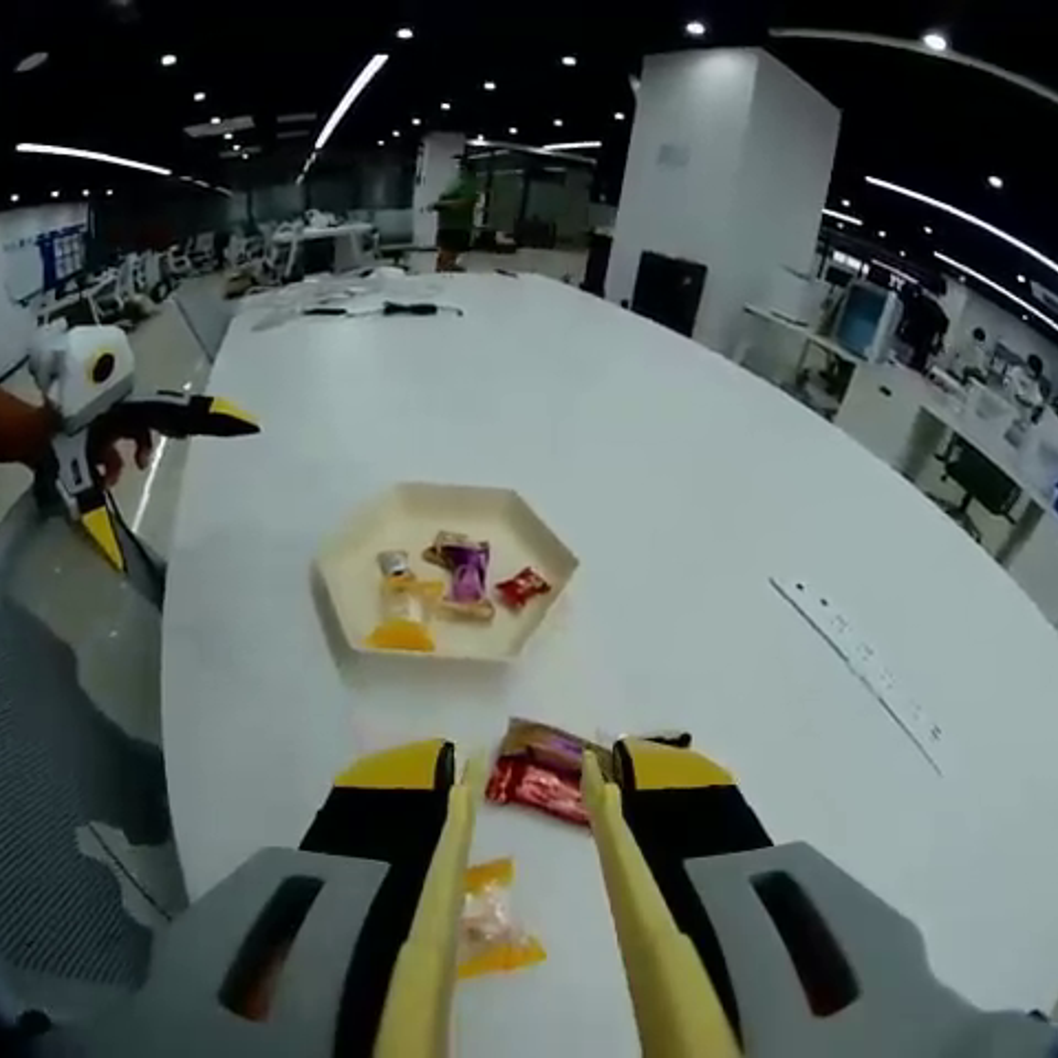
(1) For my depth test, please say which of the cream hexagonal tray near column 351, row 635 and the yellow wrapped candy near column 492, row 920 is the farther object. Use a full sentence.
Solution: Between the cream hexagonal tray near column 351, row 635 and the yellow wrapped candy near column 492, row 920, the more distant from the lens is the cream hexagonal tray.
(2) Width of the cream hexagonal tray near column 351, row 635 please. (in cm) Use a full sentence.
Solution: The width across the cream hexagonal tray near column 351, row 635 works out to 21.5 cm.
(3) camera to the red-brown wrapped snack near column 543, row 774 distance pls
(in cm) Use a full sentence.
Solution: The depth of the red-brown wrapped snack near column 543, row 774 is 26.6 cm.
(4) How far away from the viewer does the white table near column 724, row 508 sit? (in cm) Use a full sentence.
Solution: Along the camera's viewing axis, the white table near column 724, row 508 is 54.6 cm out.
(5) need distance the white table near column 724, row 508 to the yellow wrapped candy near column 492, row 920
(in cm) Reply in plain English.
Solution: Straight-line distance, the white table near column 724, row 508 to the yellow wrapped candy near column 492, row 920: 50.3 cm.
